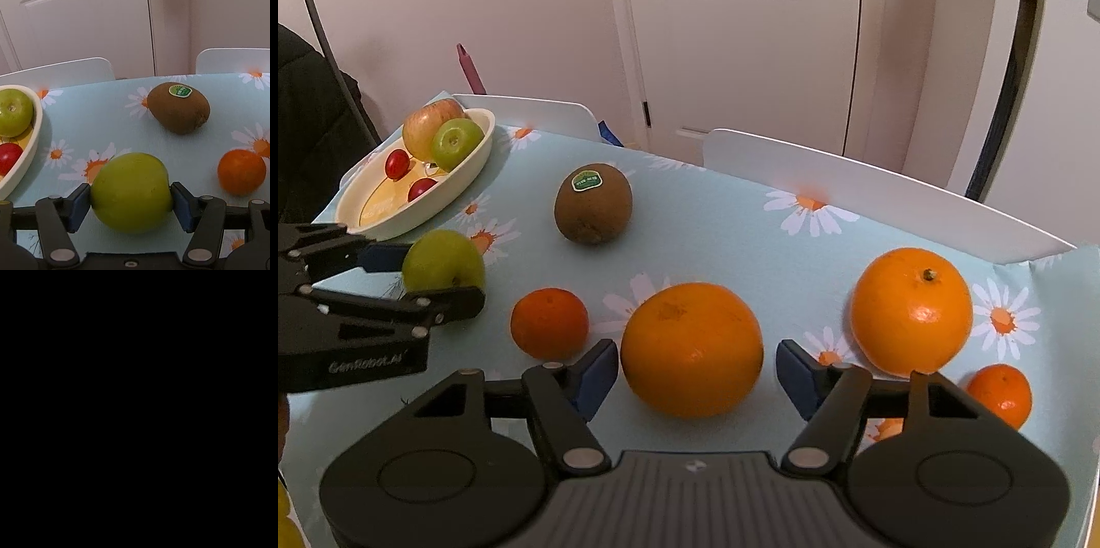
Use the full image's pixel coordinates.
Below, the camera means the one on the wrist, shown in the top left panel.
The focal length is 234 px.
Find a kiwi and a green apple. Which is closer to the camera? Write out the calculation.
Kiwi: pixel (178, 113), depth ≈ 20.1 cm
Green apple: pixel (131, 192), depth ≈ 12.5 cm
Comparison: 12.5 < 20.1
Closer to the camera: green apple
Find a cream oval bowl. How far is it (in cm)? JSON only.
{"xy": [27, 156], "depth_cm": 18.2}
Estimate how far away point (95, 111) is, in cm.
25.9
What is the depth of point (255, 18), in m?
0.395
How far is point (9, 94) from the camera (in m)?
0.217
